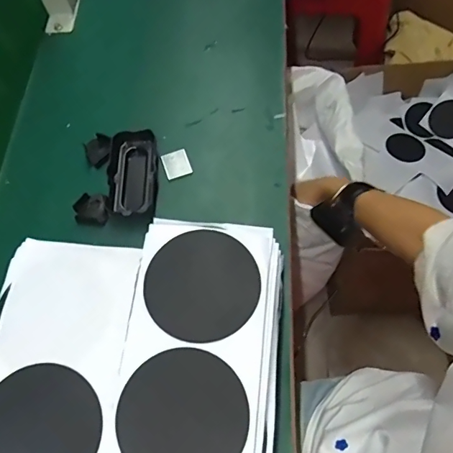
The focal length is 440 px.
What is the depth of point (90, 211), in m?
0.482
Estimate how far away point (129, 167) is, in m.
0.483
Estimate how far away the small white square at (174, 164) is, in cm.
51.5
